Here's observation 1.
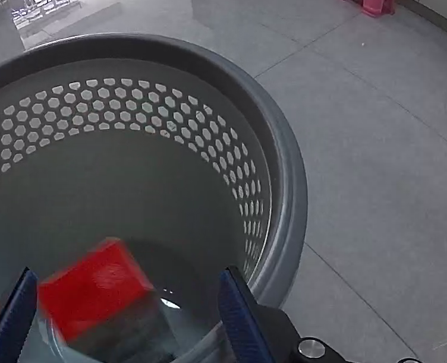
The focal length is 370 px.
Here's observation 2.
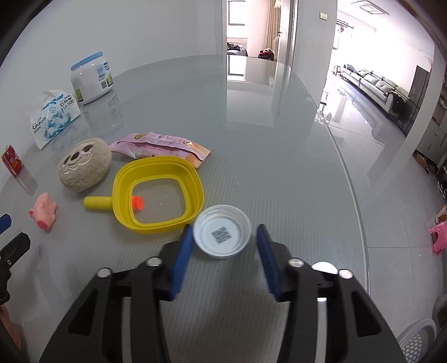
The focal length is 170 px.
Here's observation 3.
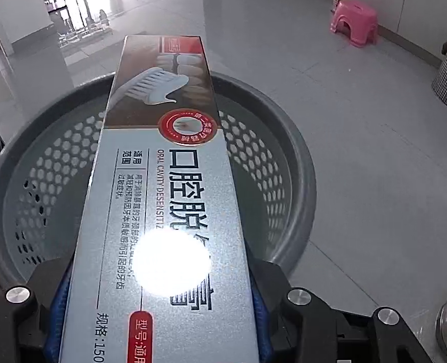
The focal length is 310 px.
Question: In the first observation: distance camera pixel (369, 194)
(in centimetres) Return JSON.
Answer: {"answer_cm": 103.5}

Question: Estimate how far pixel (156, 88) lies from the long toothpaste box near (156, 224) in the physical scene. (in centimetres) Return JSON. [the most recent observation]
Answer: {"answer_cm": 8.1}

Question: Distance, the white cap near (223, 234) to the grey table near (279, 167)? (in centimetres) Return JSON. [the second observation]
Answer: {"answer_cm": 9.5}

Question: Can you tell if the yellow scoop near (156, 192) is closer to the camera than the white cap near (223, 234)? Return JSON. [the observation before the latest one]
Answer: {"answer": false}

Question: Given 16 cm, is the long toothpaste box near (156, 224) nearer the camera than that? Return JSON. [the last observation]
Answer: {"answer": true}

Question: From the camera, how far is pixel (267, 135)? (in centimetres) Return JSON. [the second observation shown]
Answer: {"answer_cm": 20.9}

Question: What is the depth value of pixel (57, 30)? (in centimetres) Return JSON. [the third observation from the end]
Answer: {"answer_cm": 161.4}

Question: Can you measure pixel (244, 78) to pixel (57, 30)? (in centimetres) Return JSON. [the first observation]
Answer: {"answer_cm": 178.5}

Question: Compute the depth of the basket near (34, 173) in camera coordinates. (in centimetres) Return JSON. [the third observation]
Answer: {"answer_cm": 28.8}

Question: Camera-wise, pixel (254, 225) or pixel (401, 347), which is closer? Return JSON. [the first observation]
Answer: {"answer": "pixel (254, 225)"}

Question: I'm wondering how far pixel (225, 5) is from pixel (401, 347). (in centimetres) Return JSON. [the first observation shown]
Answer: {"answer_cm": 164.6}

